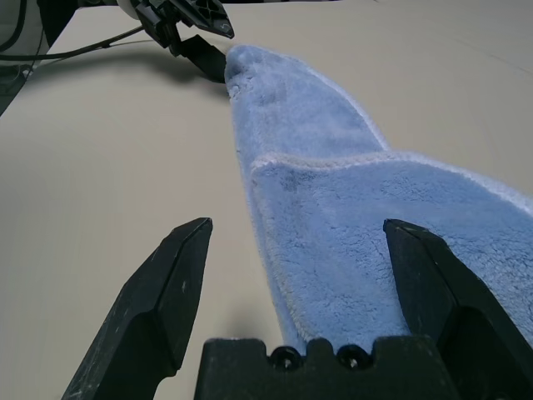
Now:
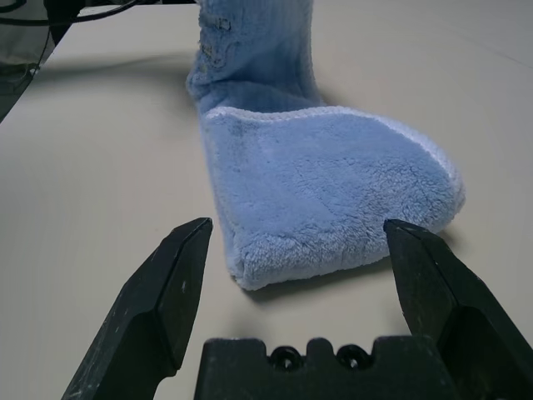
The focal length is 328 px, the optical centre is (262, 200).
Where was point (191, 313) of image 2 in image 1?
on the gripper
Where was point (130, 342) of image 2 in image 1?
on the gripper
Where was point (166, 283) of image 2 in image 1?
on the gripper
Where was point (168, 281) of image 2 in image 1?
on the gripper
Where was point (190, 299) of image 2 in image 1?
on the gripper
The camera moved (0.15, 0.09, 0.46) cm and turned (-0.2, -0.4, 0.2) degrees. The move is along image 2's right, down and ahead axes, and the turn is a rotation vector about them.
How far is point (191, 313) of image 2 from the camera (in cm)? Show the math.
Same point in image 1: it moves with the camera, so can't triangulate
Depth by eye ≈ 10.2 cm
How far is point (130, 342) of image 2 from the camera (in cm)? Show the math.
Same point in image 1: it moves with the camera, so can't triangulate
Depth by eye ≈ 7.1 cm
